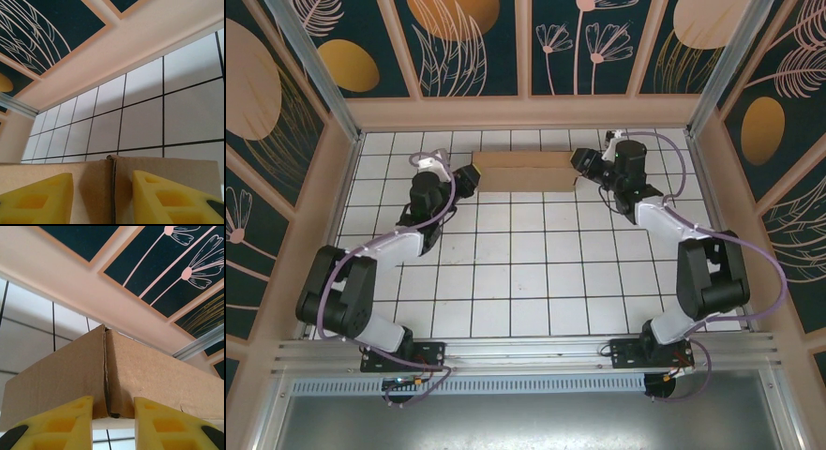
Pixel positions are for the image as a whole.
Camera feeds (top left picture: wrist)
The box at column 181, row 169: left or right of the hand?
Right.
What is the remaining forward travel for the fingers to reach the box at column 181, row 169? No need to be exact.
3 centimetres.
